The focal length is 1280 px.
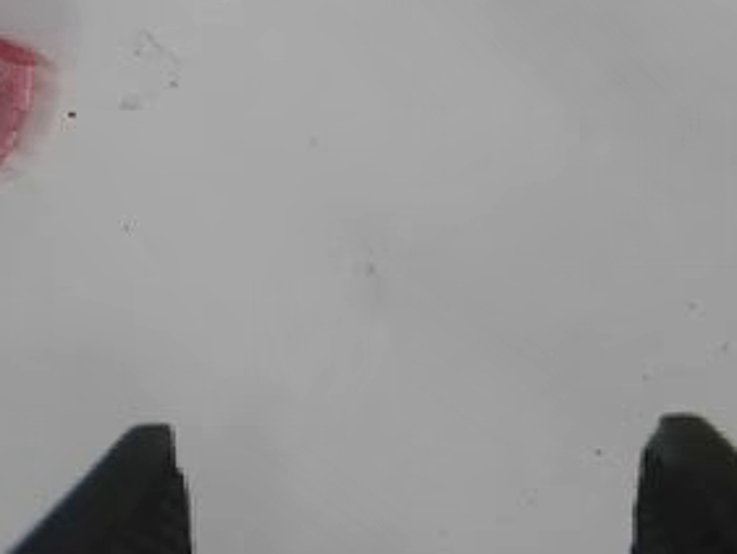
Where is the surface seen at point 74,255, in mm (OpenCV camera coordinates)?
(-83, -6, 370)

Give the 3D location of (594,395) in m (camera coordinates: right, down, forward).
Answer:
(0.062, 0.032, 0.351)

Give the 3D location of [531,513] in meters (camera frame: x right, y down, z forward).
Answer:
(0.045, 0.065, 0.358)

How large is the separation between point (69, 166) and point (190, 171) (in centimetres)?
3.5

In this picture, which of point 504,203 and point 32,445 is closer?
point 504,203

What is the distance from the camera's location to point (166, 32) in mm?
358

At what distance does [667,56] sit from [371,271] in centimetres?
9.9

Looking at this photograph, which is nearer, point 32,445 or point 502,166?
point 502,166

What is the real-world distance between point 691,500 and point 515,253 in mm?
252

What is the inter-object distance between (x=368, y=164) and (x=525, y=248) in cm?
4.9

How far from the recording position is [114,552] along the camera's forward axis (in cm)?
9.4

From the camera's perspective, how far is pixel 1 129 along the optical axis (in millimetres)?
357

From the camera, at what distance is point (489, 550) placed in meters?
0.361

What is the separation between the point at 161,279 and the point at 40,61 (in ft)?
0.231

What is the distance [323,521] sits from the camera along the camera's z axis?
36.8cm

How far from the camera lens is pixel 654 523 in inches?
4.35

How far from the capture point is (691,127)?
33.8 cm

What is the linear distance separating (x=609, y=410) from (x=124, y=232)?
14.4 cm

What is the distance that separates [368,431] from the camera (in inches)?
14.29

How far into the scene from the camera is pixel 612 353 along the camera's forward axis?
0.349m
